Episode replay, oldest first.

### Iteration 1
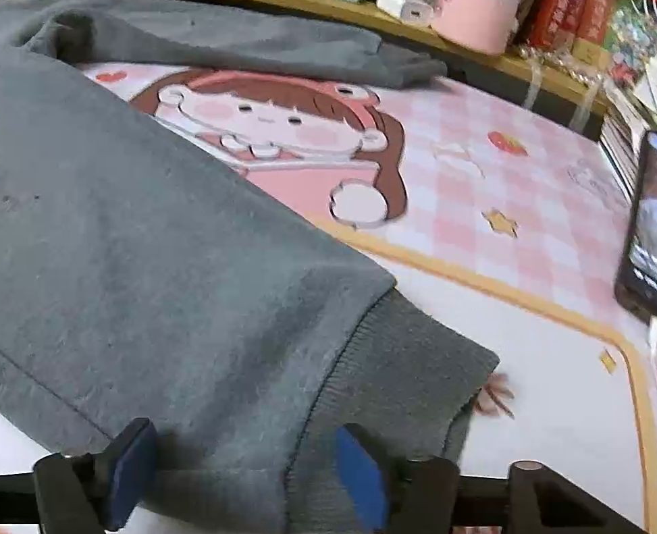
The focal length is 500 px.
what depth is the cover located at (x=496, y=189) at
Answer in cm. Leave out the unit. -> 33.9
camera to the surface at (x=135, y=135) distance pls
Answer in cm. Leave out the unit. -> 25.6
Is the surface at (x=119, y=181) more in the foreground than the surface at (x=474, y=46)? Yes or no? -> Yes
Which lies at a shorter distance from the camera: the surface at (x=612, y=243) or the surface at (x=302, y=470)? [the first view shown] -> surface at (x=302, y=470)

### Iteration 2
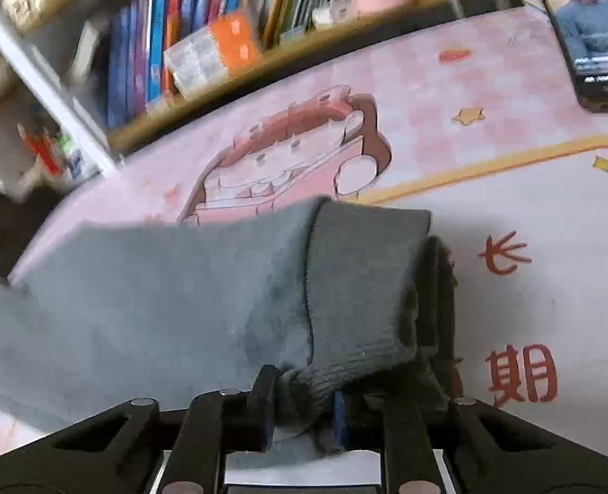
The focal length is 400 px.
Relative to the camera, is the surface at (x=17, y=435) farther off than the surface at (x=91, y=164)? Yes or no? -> No
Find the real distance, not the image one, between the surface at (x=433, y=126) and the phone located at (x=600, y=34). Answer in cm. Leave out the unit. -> 15.3

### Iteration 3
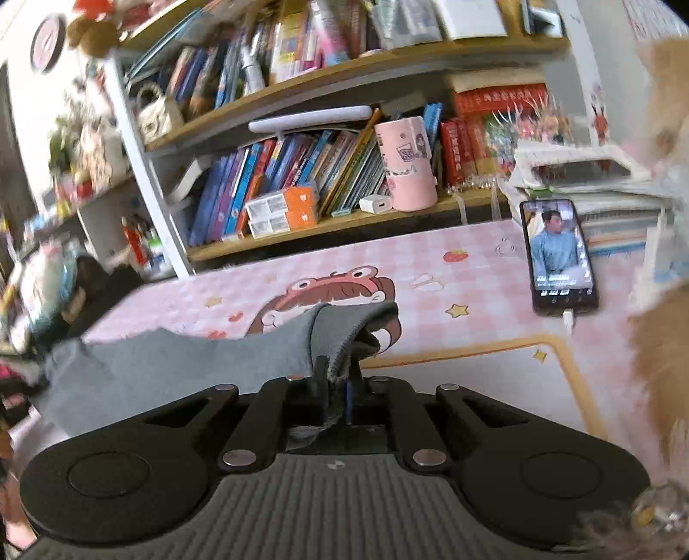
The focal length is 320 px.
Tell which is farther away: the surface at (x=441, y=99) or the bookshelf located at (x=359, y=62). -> surface at (x=441, y=99)
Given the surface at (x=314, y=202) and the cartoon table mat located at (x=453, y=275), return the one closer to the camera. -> cartoon table mat located at (x=453, y=275)
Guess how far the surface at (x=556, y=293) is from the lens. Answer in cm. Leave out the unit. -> 27.1

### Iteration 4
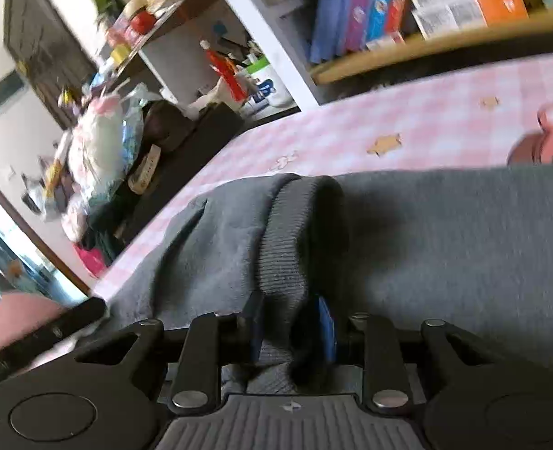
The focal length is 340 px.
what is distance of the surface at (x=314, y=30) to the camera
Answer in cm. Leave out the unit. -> 48.2
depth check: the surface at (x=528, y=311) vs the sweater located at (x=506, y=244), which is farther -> sweater located at (x=506, y=244)
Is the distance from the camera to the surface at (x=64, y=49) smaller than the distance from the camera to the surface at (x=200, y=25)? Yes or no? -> No
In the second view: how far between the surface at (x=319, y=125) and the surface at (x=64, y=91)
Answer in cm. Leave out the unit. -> 51.2
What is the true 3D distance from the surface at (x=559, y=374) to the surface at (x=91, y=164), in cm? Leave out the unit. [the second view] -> 84.5
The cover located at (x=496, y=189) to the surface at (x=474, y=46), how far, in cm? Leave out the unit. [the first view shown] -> 22.1
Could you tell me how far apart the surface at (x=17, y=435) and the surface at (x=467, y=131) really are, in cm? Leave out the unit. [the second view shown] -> 43.2
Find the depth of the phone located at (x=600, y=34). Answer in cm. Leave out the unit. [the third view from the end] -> 19.6
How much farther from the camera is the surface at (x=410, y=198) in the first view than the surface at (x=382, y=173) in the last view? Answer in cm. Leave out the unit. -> 10.8
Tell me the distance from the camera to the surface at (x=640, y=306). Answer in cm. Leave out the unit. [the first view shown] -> 26.5
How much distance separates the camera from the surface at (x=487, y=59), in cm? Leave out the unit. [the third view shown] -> 46.6
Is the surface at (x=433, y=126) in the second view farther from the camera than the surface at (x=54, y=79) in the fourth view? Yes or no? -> No
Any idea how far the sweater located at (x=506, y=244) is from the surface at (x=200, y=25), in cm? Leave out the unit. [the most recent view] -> 94.2
